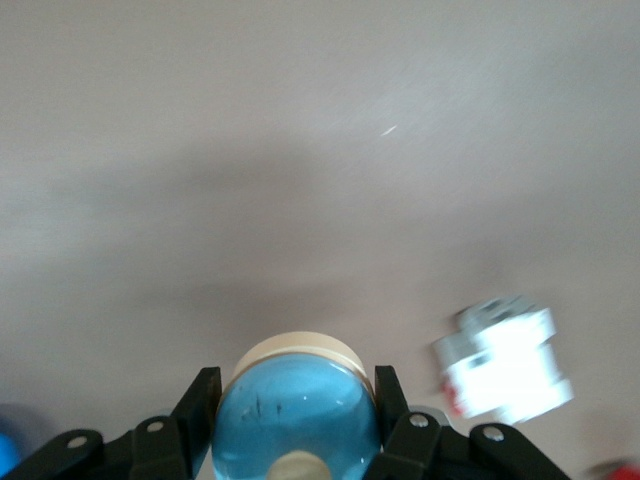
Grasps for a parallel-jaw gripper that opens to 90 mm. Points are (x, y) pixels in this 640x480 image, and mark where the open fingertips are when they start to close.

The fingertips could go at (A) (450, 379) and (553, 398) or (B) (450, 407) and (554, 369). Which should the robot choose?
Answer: B

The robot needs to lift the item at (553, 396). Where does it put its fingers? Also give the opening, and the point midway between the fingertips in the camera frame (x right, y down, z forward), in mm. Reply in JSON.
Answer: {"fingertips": [[442, 391], [548, 356]], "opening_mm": 83, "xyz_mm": [129, 99, 288]}

